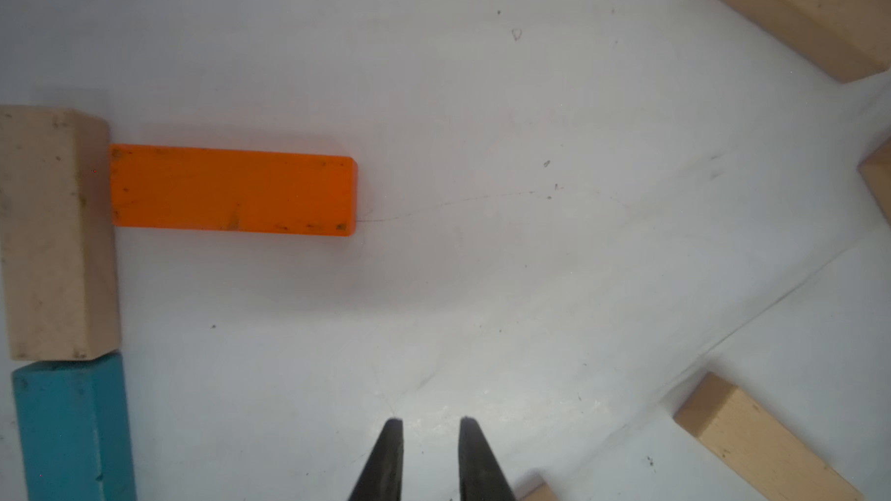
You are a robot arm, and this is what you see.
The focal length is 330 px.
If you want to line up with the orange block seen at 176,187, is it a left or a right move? left
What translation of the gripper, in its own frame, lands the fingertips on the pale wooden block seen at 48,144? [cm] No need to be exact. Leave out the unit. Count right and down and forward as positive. -14, -7, 6
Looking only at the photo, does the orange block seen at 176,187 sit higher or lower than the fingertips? higher
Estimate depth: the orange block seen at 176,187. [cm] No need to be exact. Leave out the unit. 13
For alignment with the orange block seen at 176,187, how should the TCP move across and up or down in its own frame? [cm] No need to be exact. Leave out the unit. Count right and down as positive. -10, -5
